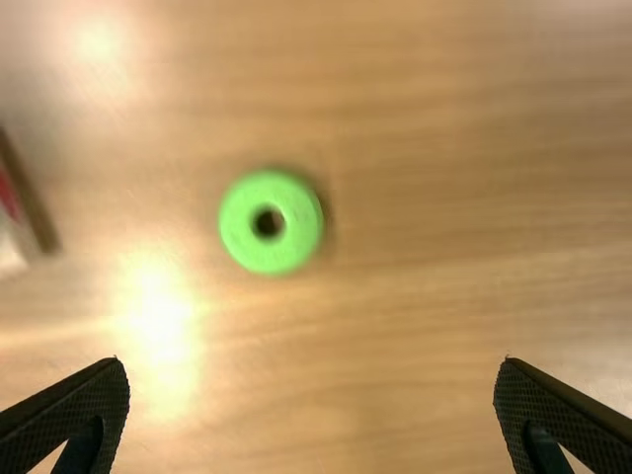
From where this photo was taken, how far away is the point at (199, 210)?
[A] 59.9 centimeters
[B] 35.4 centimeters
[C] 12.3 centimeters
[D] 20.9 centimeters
D
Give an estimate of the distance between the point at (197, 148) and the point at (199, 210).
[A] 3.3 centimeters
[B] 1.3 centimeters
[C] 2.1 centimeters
A
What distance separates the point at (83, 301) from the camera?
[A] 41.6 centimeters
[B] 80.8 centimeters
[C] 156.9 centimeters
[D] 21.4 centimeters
D
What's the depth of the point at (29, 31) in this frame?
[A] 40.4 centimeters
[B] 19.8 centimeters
B
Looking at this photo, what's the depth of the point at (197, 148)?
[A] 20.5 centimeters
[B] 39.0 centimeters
A
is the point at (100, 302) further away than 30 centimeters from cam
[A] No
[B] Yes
A
